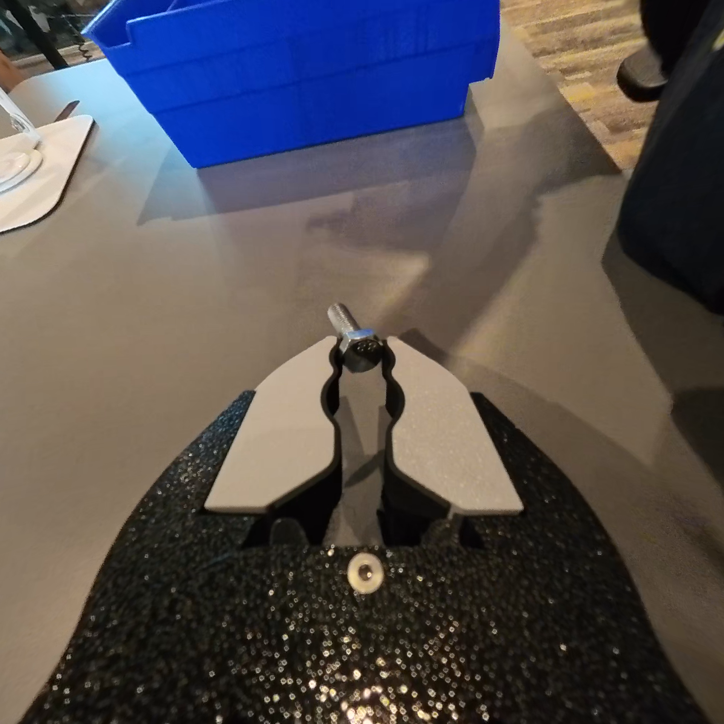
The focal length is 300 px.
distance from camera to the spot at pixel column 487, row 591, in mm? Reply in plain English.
48 millimetres.
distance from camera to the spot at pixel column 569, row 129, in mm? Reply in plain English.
247 millimetres.
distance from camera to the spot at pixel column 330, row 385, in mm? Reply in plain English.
98 millimetres.
